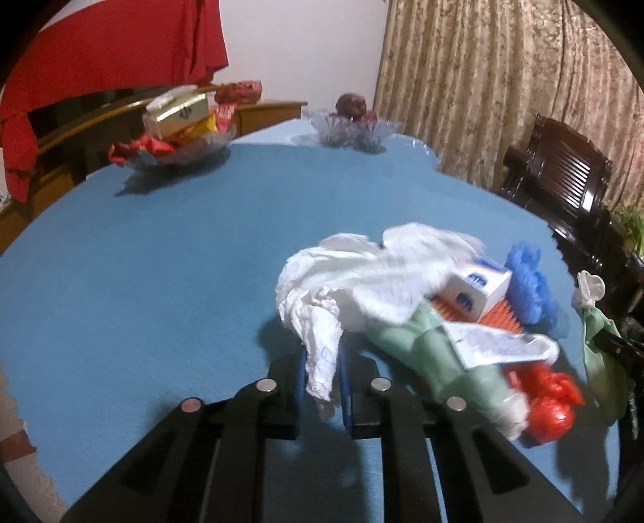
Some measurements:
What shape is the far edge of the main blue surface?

The far edge of the main blue surface is curved.

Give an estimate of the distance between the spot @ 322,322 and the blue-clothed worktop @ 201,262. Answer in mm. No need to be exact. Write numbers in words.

One hundred sixty-five millimetres

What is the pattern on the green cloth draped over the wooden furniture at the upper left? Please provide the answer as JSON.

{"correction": "The cloth draped over the wooden furniture at the upper left is red, not green.", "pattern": "none visible; it appears plain"}

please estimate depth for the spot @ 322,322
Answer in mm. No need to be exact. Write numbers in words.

One hundred seventeen millimetres

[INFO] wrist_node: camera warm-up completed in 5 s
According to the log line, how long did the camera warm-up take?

The camera warm-up took 5 s.

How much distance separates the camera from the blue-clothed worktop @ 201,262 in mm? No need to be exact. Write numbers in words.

Two hundred twenty-six millimetres

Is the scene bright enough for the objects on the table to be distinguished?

Yes, the lighting is sufficient for the objects on the table to be distinguished.

